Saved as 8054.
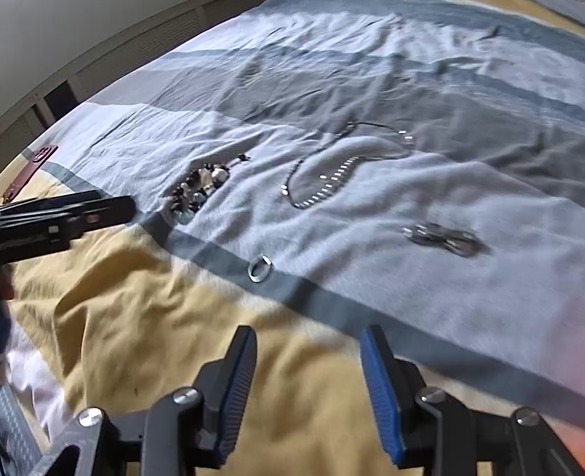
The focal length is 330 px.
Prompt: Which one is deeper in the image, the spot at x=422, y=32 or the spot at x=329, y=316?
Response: The spot at x=422, y=32

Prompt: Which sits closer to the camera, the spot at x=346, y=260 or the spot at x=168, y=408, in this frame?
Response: The spot at x=168, y=408

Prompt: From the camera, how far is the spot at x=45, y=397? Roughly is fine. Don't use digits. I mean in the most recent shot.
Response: Twenty-one centimetres

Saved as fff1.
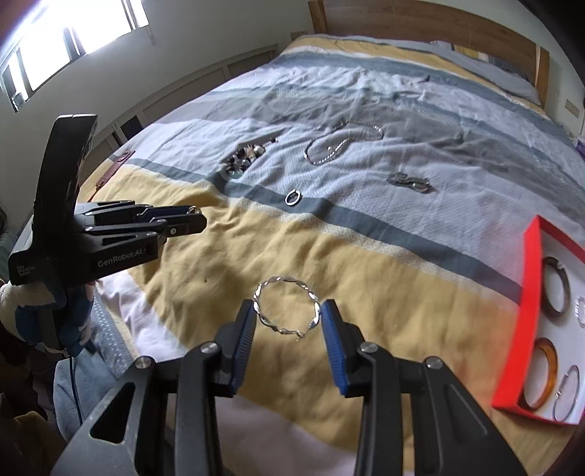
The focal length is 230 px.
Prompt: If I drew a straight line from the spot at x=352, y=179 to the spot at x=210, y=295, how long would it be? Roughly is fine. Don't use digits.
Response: Twenty centimetres

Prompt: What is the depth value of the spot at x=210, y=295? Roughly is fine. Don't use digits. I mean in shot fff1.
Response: Nineteen centimetres

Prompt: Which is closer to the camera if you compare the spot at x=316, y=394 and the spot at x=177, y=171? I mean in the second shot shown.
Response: The spot at x=316, y=394

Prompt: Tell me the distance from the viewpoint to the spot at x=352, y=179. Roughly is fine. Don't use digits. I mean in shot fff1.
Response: Twenty-five centimetres

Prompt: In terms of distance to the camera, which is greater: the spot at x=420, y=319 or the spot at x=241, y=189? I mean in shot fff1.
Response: The spot at x=241, y=189

